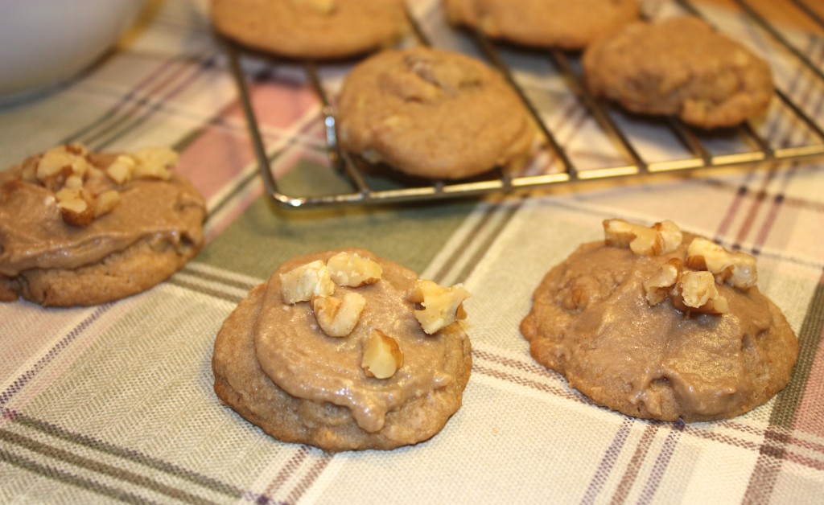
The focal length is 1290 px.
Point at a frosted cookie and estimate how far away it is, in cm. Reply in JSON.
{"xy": [661, 326], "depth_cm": 29.6}
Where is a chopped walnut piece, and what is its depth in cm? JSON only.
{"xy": [643, 236], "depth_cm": 31.3}
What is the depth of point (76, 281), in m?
0.316
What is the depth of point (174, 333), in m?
0.312
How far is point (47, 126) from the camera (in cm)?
38.5
